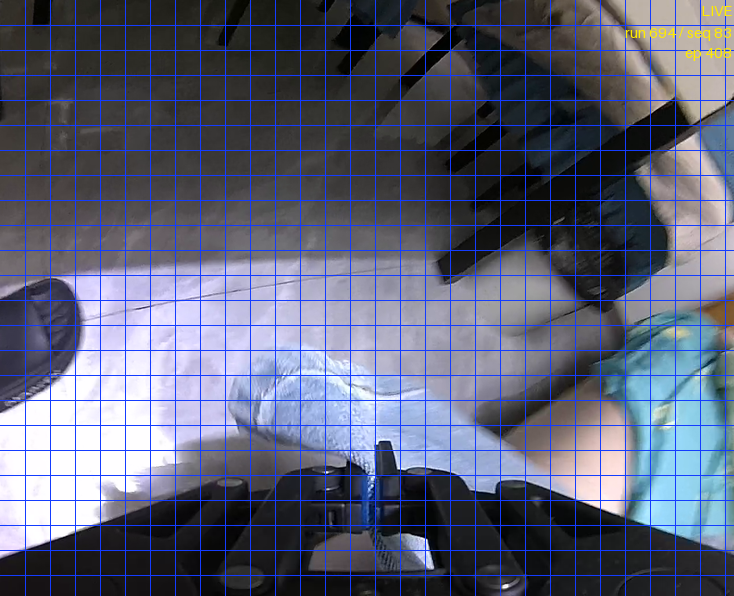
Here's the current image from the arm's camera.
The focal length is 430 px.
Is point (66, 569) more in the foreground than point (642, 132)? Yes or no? yes
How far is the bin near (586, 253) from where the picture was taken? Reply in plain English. The distance from the camera to the bin near (586, 253) is 25.8in.
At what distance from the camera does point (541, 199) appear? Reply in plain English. Looking through the camera, point (541, 199) is about 24.6in away.
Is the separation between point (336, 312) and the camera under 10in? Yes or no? no
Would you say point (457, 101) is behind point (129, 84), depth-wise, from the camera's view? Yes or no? yes
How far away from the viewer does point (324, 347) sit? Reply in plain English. From where the picture was taken, point (324, 347) is about 24.4in away.
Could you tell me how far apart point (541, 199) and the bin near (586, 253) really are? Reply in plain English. Point (541, 199) and the bin near (586, 253) sit about 5.0in from each other.
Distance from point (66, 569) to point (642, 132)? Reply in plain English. Point (642, 132) and point (66, 569) sit about 26.0in from each other.
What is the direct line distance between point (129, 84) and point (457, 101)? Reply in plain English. The Euclidean distance from point (129, 84) to point (457, 101) measures 36.5in.
